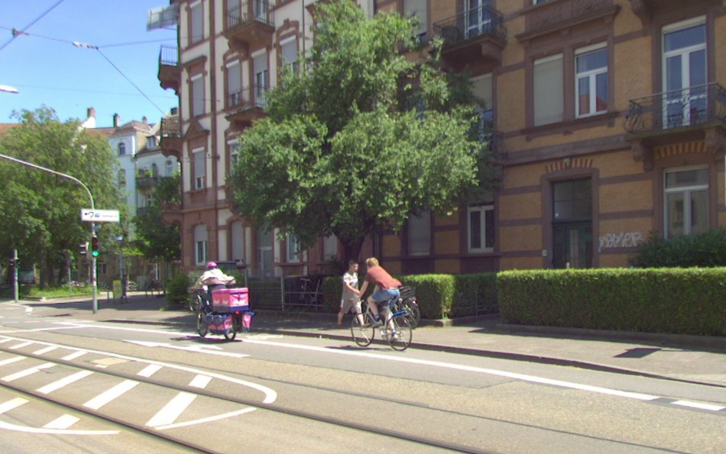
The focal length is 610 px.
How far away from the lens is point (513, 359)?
9.23 meters

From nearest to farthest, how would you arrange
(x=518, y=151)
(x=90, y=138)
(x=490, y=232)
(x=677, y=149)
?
(x=677, y=149) → (x=518, y=151) → (x=490, y=232) → (x=90, y=138)

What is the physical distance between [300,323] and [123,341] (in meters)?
4.35

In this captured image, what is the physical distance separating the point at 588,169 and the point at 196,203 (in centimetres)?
2005

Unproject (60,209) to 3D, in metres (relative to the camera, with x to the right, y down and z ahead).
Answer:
(-20.56, -1.13, 42.26)

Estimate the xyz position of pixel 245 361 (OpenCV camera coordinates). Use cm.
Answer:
(-189, 210, 974)

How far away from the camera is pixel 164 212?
31.7 metres

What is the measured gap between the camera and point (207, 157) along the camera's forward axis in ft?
100

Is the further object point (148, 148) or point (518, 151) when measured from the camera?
point (148, 148)

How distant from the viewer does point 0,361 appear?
1060 cm

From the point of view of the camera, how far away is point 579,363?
8.76m

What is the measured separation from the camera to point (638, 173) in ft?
53.8

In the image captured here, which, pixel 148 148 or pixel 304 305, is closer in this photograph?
pixel 304 305

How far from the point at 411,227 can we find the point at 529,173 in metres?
4.96

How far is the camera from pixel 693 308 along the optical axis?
1023 centimetres

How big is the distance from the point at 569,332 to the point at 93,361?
8668 millimetres

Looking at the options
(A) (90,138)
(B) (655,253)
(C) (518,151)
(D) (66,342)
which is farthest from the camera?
(A) (90,138)

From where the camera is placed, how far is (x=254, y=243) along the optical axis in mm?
28165

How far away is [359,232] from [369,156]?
1.90 meters

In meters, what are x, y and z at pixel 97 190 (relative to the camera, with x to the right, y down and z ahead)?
(-19.37, -2.54, 45.46)

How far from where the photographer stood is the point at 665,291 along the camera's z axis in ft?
34.6

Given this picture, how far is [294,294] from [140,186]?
5841 cm

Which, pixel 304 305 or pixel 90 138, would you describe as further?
pixel 90 138
